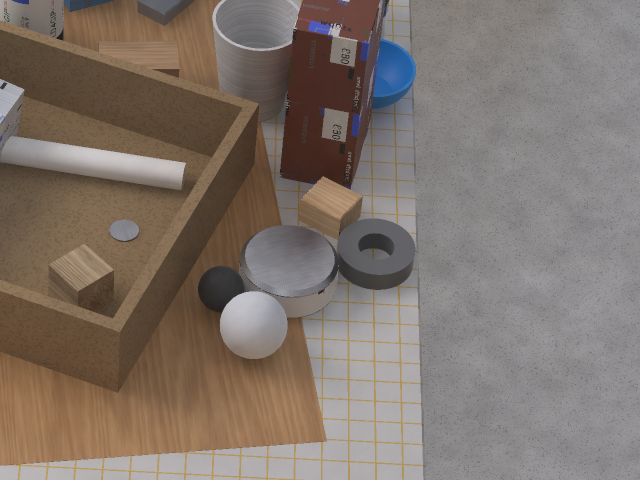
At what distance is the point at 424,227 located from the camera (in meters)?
3.570

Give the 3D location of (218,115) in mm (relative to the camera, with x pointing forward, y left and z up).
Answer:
(2241, 90, 111)

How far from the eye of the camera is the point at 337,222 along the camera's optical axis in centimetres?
220.8

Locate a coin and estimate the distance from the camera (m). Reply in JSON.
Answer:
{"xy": [124, 230], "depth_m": 2.204}

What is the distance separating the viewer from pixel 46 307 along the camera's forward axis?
204.0cm

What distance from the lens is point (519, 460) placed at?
3285 mm

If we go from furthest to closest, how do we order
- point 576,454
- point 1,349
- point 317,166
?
point 576,454, point 317,166, point 1,349

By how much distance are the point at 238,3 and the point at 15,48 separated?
20.7cm

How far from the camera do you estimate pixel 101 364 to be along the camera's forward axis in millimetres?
2063

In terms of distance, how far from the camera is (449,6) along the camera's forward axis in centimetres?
391.1

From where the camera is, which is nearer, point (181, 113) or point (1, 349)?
point (1, 349)

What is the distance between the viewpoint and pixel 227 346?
2.101 meters

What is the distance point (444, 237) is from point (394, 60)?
1.207m

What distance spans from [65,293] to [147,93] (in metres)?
0.231

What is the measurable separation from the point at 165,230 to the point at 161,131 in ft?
0.376

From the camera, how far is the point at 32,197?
222.6cm

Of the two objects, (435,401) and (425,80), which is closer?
(435,401)

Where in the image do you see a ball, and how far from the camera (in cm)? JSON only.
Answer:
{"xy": [253, 325], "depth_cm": 207.8}

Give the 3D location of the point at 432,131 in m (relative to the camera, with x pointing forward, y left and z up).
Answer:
(3.710, -0.166, 0.160)
